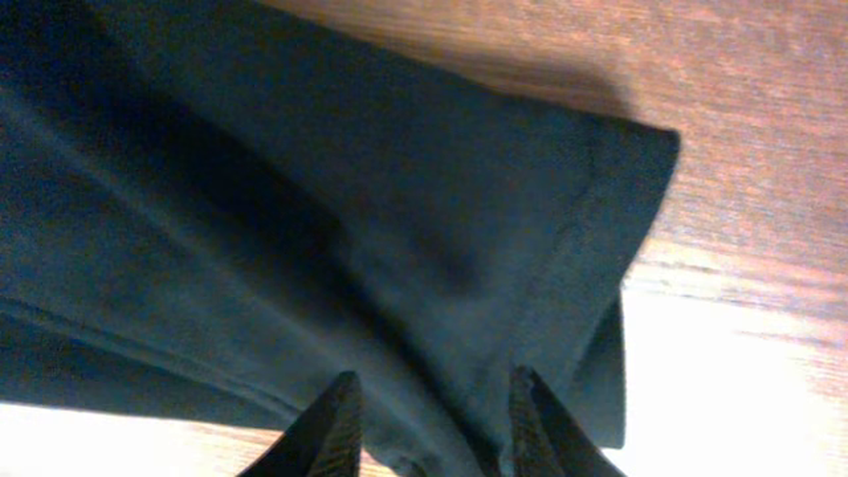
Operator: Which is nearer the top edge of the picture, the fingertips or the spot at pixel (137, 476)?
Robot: The fingertips
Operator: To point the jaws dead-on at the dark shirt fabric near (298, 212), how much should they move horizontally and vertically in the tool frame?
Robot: 1.5 inches to the left and 0.8 inches up
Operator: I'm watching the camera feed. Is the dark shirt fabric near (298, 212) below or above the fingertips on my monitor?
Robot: Above
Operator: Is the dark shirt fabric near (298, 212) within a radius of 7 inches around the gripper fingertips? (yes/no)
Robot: Yes
